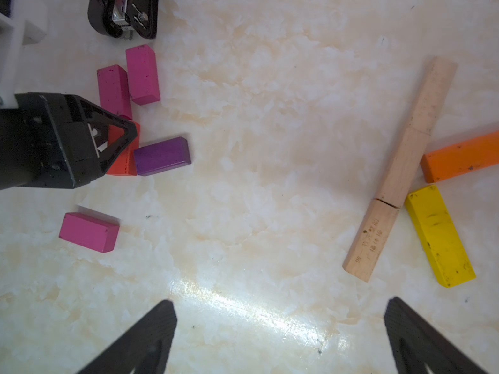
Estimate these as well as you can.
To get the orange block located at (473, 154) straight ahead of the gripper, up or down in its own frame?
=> Shift up.
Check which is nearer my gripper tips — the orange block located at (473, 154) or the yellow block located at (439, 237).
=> Looks like the yellow block.
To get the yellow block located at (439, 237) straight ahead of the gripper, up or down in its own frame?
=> The gripper should go down.
